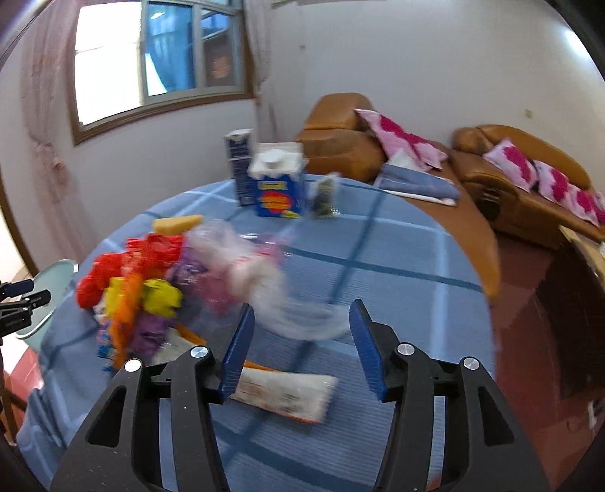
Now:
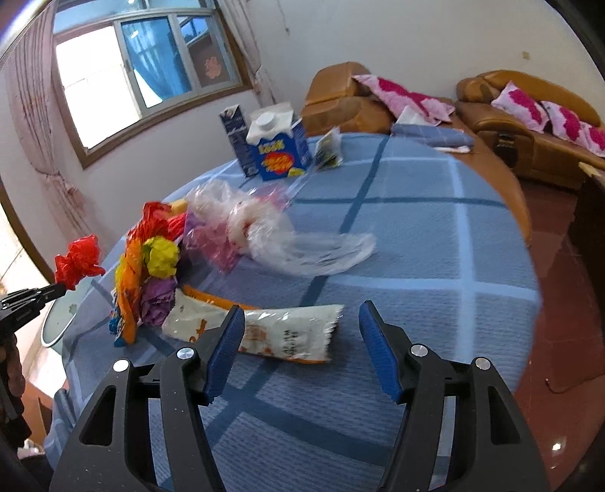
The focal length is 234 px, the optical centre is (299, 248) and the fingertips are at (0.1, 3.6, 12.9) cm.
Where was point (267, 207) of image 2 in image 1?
[270, 267]
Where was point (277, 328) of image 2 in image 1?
[274, 389]
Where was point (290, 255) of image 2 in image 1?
[286, 317]
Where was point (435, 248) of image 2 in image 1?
[413, 326]
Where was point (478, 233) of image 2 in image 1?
[452, 316]
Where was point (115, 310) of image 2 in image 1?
[105, 336]
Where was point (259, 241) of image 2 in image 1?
[258, 300]
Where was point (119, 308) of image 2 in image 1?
[111, 337]
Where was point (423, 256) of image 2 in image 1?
[403, 333]
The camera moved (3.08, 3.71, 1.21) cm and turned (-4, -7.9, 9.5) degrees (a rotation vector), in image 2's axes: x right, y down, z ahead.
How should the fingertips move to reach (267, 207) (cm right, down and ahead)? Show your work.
Match in image 1: (270, 267)
Lens distortion: small
Without the rotation = (270, 267) rotated by (4, 7.9, -9.5) degrees = (304, 252)
Disparity in y = 252 − 207 = 45 px
Pixels from centre = 252 − 248 = 4 px
Depth = (focal length × move down − pixels from centre × move ahead) / disparity = (234 × 3.71 − 4 × 1.21) / 45 = (868.14 − 4.84) / 45 = 863.3 / 45 = 19.2 cm
Right of the camera = (x − centre x) × depth / focal length = (267 − 299) × 19.2 / 234 = -2.6 cm
Down from the camera = (y − centre y) × depth / focal length = (207 − 248) × 19.2 / 234 = -3.4 cm
Offset = (right, down, depth) − fingertips = (-2.6, -3.4, 19.2) − (0.1, 3.6, 12.9) = (-2.7, -7.0, 6.3) cm
Is that point where the fingertips would close? no
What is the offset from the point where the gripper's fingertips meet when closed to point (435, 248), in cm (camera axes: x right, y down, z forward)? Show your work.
Match in image 1: (413, 326)
Lens distortion: too large to triangulate
Estimated depth ≈ 15.3 cm
Right of the camera ≈ 10.1 cm
Down from the camera ≈ 0.0 cm
Offset = (right, down, depth) − fingertips = (10.1, 0.0, 15.3) − (0.1, 3.6, 12.9) = (10.0, -3.6, 2.4) cm
Is that point where the fingertips would close? no
